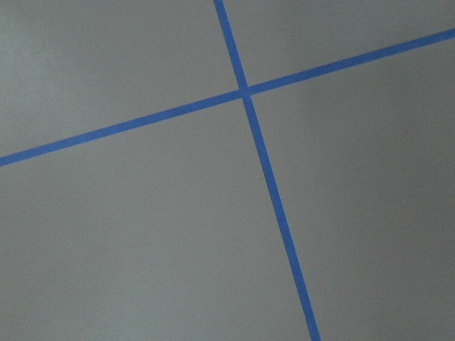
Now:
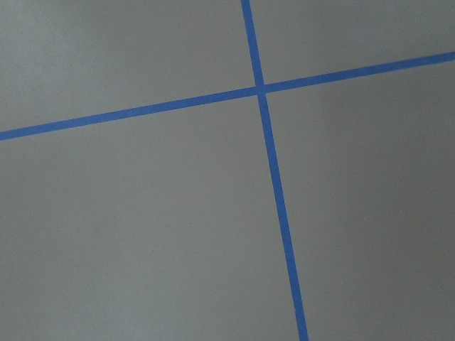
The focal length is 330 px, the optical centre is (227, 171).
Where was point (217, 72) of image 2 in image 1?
[198, 78]
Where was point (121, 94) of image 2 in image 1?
[101, 112]
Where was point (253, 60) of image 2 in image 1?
[233, 63]
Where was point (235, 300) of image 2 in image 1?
[242, 313]
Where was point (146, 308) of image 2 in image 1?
[151, 332]
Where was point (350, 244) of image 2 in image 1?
[354, 241]
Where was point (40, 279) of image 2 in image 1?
[35, 315]
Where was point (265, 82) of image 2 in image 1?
[248, 84]
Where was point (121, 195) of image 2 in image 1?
[111, 217]
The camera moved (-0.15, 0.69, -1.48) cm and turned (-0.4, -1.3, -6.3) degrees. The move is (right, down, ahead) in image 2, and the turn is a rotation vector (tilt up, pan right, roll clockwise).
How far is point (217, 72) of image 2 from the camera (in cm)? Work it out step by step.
In image 1: (198, 78)
Lens distortion: small
With the camera's turn undone = (198, 78) rotated by (0.4, 1.3, 6.3) degrees = (216, 73)
Shift in x = 216 − 217 = -1 px, too small to triangulate
Estimated depth ≈ 38.2 cm
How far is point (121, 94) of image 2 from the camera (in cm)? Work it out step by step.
In image 1: (101, 112)
Lens distortion: small
With the camera's turn undone = (101, 112) rotated by (0.4, 1.3, 6.3) degrees = (117, 97)
Shift in x = 117 − 121 = -4 px, too small to triangulate
Estimated depth ≈ 38.7 cm
